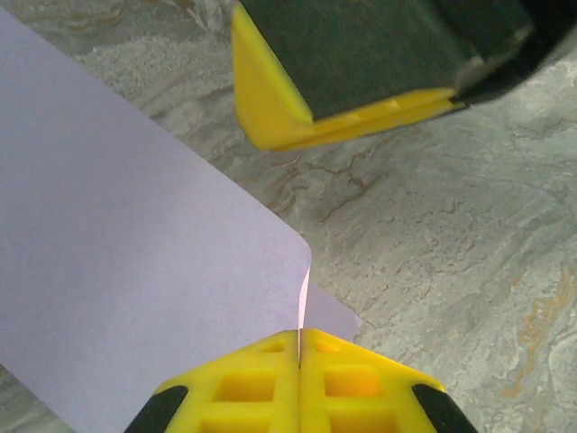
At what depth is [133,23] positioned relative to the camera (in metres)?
0.201

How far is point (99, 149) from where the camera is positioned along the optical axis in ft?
0.562

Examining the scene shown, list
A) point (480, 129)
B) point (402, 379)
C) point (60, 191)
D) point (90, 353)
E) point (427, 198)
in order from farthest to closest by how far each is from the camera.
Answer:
point (480, 129), point (427, 198), point (60, 191), point (90, 353), point (402, 379)

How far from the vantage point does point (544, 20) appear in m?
0.071

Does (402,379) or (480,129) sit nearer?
(402,379)

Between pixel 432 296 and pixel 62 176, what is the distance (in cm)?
18.4

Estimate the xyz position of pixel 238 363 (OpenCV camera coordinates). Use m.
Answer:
(-0.011, 0.030, 0.072)

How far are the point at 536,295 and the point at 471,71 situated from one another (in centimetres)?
15.2

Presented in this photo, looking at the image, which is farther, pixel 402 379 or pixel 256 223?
pixel 256 223

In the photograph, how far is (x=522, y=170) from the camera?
20.2 cm

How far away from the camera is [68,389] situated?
0.137 metres

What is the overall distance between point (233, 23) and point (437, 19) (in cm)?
4.9

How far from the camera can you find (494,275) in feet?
0.581

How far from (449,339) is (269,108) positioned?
0.135m

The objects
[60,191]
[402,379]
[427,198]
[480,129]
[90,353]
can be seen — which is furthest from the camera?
[480,129]

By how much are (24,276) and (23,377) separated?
0.132 feet

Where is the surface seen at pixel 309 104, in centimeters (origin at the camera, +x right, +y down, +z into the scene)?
(0.4, -2.7, 8.5)

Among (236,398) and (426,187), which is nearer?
(236,398)

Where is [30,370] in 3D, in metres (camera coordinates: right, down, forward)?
(-0.103, 0.060, 0.137)

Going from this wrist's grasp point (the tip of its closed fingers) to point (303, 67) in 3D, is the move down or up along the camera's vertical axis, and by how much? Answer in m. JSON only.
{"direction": "up", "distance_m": 0.070}

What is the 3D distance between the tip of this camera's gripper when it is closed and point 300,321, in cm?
5.7

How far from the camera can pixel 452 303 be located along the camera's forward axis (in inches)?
6.66

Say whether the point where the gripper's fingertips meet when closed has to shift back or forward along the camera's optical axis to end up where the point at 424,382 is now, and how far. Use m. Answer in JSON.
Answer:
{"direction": "back", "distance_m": 0.030}

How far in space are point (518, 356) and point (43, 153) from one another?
24.5 cm

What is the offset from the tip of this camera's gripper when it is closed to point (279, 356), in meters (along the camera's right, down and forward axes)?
(-0.004, -0.006, -0.019)

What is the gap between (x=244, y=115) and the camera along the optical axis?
0.108 meters

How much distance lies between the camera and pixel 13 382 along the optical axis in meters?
0.135
